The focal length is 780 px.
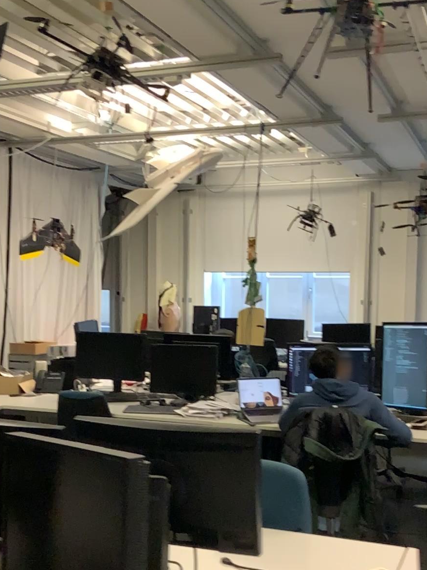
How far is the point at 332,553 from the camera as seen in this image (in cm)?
237

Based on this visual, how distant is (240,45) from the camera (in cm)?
418

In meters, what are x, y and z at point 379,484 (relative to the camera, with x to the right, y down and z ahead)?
(0.98, 1.17, 4.49)

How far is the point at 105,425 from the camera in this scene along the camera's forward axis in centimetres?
223

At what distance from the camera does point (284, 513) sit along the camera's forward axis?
269cm

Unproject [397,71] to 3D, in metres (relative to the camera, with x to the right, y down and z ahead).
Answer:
(1.04, -1.19, 4.47)

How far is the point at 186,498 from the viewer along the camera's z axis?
81.8 inches

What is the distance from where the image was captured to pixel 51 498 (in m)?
1.61

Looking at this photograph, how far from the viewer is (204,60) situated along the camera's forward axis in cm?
439

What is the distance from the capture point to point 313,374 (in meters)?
4.42

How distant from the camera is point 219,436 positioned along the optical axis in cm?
205
